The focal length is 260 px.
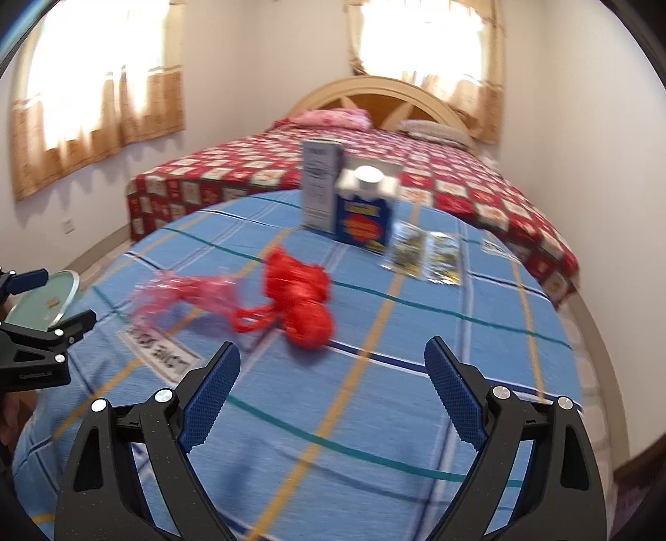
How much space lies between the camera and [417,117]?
1.972m

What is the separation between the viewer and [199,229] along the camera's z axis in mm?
348

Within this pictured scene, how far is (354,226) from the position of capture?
0.327 metres

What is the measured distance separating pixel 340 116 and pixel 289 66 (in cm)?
104.9

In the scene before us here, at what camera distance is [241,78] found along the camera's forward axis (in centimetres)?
214.3

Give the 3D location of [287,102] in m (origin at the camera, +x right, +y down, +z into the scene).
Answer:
(-0.454, -1.822, 2.283)

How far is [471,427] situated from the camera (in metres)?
0.061

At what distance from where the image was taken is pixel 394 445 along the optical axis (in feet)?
0.437

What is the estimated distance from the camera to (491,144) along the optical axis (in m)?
1.874

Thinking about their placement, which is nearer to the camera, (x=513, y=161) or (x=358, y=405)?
(x=358, y=405)

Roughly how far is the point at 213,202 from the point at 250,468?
0.767 metres

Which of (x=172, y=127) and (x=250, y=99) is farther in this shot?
(x=250, y=99)

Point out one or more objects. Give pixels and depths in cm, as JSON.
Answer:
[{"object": "crumpled pink plastic wrapper", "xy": [183, 294], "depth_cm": 19.2}, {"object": "tall grey-white box", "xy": [323, 183], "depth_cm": 32.7}, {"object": "blue checked tablecloth", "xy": [375, 395], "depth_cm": 16.6}]

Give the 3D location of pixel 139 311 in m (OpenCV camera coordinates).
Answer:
(-0.197, 0.040, 0.211)

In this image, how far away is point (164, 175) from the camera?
75.6 centimetres

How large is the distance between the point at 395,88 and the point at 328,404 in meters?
2.577

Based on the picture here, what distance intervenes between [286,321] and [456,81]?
2625 millimetres

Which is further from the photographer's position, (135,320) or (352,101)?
(352,101)
